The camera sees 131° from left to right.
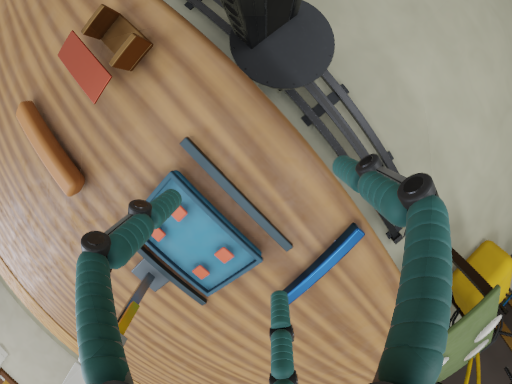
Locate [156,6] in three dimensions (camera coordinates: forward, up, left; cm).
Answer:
(24.2, 29.1, 15.6)

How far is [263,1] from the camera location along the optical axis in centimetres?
44.1

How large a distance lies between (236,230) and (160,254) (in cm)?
14.4

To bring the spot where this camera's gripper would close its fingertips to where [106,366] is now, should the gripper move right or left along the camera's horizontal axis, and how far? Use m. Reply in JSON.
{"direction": "left", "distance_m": 0.047}

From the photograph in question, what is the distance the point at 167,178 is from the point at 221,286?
20.9 centimetres

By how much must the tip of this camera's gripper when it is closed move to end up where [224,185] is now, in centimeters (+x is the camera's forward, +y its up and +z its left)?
(15.8, 3.6, 5.2)

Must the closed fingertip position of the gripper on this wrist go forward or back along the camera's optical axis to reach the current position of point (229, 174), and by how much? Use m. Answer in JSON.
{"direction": "forward", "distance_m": 0.166}

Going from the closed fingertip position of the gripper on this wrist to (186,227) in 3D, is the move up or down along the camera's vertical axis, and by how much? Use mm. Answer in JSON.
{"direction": "down", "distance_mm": 30}

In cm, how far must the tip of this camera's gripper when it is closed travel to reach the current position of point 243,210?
18.6

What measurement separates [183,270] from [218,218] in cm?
13.6

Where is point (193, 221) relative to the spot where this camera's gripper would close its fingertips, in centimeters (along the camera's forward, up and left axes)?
(17.6, -2.0, 10.4)

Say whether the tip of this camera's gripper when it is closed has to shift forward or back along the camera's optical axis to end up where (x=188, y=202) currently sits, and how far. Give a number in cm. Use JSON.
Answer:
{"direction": "forward", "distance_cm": 16.5}

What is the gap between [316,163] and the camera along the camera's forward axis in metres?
0.320

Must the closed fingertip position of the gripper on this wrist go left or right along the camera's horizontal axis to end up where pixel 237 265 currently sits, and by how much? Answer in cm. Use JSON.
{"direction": "left", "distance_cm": 3.7}

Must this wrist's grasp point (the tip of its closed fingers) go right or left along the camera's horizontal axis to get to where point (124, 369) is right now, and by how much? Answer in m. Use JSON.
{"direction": "left", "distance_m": 0.044}

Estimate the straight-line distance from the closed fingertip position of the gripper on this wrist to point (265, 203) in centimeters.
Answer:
17.9

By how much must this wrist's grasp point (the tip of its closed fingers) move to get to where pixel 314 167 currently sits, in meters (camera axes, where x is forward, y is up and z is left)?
(0.156, 0.063, -0.080)

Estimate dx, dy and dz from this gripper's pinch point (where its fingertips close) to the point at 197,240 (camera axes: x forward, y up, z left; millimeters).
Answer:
(187, -53, 102)

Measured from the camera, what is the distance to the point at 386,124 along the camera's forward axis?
1.069 meters

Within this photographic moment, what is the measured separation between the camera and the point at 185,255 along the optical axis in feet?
1.195
